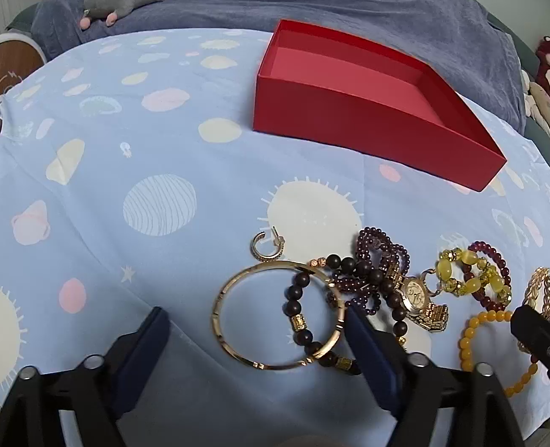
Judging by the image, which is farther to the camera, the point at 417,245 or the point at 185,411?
the point at 417,245

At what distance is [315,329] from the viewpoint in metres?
0.12

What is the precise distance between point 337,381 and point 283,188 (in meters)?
0.12

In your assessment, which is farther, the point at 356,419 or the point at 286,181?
the point at 286,181

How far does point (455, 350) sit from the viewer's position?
0.387 ft

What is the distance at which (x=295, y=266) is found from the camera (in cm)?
13.3

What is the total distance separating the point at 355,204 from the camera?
167 mm

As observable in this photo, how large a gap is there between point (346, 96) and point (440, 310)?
14.8cm

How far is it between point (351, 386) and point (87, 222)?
0.17 m

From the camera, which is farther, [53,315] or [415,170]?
[415,170]

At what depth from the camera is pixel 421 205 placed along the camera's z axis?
0.18m

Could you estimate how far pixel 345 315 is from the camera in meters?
0.11

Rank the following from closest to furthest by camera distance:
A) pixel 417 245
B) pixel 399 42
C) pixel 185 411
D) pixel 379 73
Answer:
pixel 185 411, pixel 417 245, pixel 379 73, pixel 399 42

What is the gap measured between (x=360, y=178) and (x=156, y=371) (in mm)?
175

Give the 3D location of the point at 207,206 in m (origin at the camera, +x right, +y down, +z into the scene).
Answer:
(-0.039, -0.010, 0.149)

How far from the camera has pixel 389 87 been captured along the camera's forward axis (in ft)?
1.00

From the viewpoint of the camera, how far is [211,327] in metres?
0.11

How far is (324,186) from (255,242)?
0.07 meters

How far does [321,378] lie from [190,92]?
0.26 m

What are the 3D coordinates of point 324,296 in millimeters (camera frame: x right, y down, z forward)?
(26, 37, 129)

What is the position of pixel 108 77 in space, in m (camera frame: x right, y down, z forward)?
(-0.205, -0.190, 0.242)

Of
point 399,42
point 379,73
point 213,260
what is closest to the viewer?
point 213,260

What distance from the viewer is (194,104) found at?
210 millimetres
